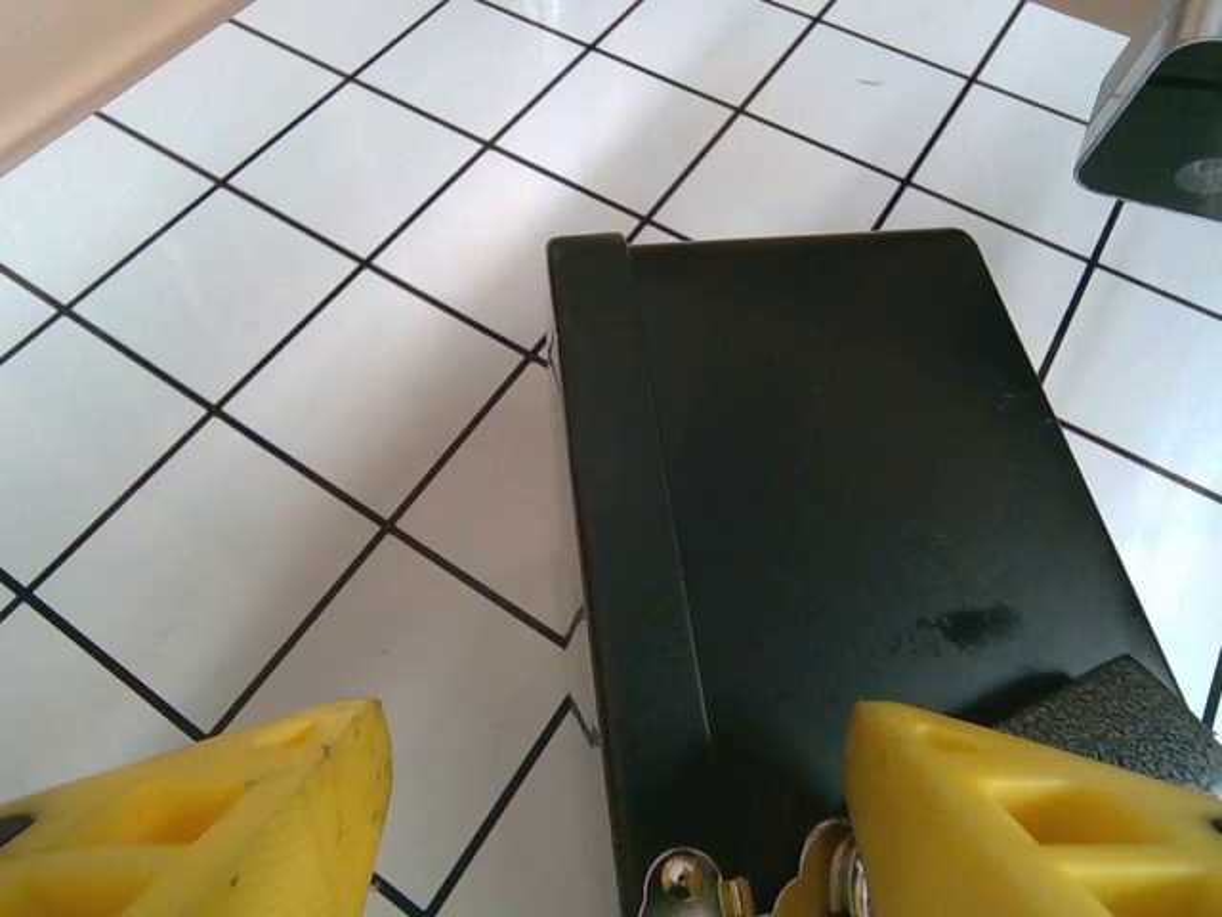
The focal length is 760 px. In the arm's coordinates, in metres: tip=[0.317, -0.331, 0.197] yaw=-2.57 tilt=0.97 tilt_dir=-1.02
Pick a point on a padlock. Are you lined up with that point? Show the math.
Padlock: at (684, 883)
Where the gripper would land if lowered straight down: (616, 750)
Offset right in the image ≈ 0.009 m
Offset up in the image ≈ -0.016 m
Image right, in the arm's axes = (cos(yaw), sin(yaw)) = (cos(-2.57), sin(-2.57)) = (-0.841, -0.541)
Image up, in the arm's axes = (-sin(yaw), cos(yaw)) = (0.541, -0.841)
Move = offset right * image right + offset up * image up = 0.009 * (-0.841, -0.541) + (-0.016) * (0.541, -0.841) = (-0.016, 0.009) m
Target = tip + move = (0.317, -0.331) + (-0.016, 0.009) = (0.301, -0.322) m
Length of the move = sqrt((-0.016)^2 + 0.009^2) = 0.018 m
Lined up (within 0.02 m)? 0.018 < 0.02, so yes
